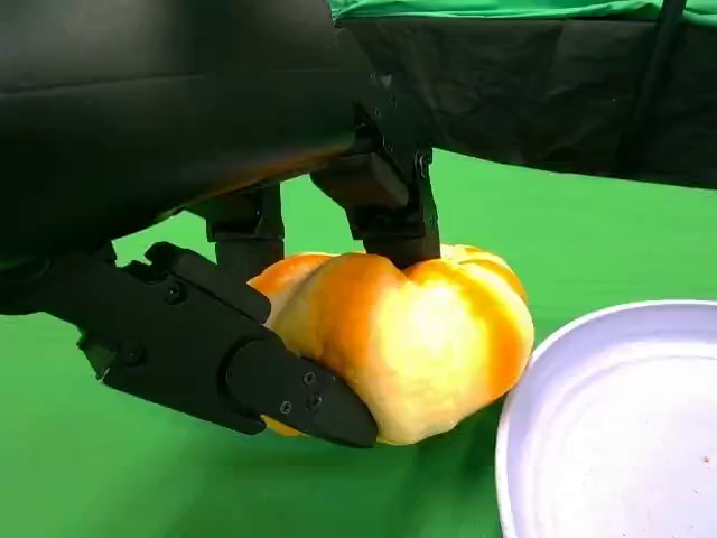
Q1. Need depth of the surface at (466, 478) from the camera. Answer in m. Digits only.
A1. 0.149

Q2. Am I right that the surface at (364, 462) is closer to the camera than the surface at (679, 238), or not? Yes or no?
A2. Yes.

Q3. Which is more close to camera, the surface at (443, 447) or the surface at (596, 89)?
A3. surface at (443, 447)

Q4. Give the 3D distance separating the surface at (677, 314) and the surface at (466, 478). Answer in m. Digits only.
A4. 0.108

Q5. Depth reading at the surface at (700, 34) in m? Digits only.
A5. 0.538

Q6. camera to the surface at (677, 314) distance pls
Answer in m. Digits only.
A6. 0.175

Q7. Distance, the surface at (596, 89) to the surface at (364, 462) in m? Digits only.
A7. 0.637

